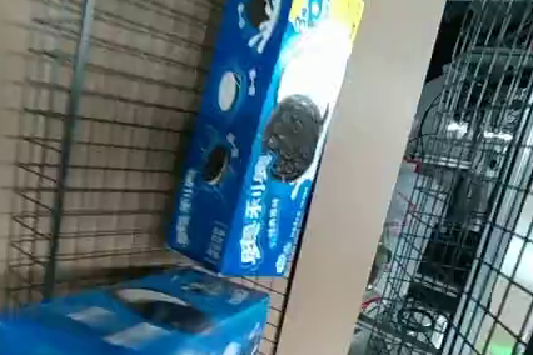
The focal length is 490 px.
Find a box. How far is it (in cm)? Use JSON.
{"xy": [289, 23], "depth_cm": 24.6}
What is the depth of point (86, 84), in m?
0.24
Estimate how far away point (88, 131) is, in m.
0.25
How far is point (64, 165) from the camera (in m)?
0.19
